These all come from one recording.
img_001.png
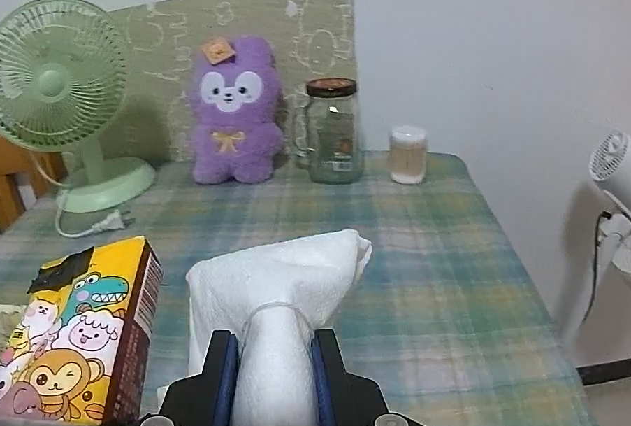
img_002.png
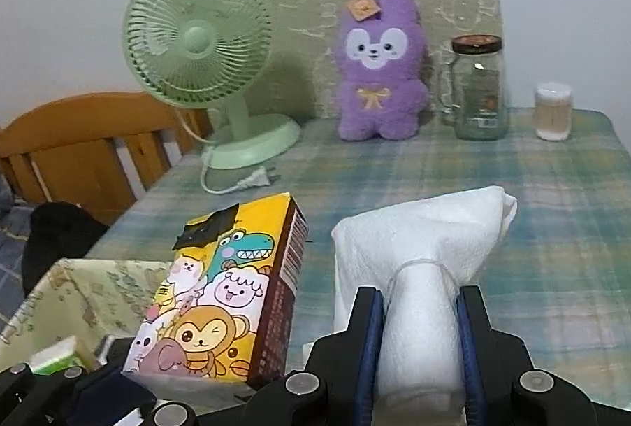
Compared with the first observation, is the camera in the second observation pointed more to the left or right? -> left
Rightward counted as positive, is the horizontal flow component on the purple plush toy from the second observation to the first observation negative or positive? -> negative
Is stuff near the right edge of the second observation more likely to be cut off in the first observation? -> no
